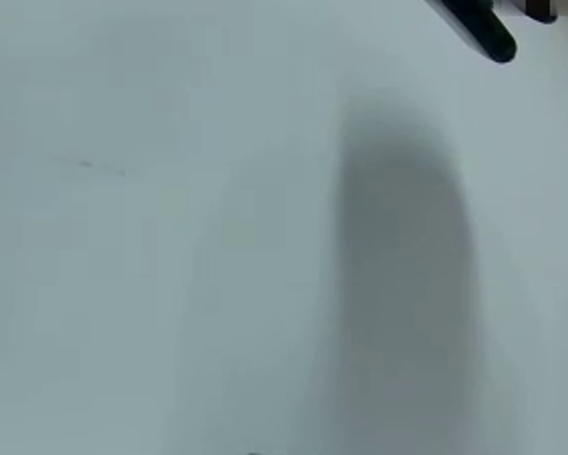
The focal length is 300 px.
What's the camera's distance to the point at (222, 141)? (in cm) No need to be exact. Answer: 35 centimetres.
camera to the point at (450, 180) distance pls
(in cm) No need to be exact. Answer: 43 centimetres.
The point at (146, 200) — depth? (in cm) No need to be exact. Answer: 30 centimetres.
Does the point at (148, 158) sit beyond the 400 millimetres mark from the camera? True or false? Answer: False.
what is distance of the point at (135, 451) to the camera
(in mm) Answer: 220 millimetres.
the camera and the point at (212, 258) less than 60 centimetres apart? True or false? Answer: True.
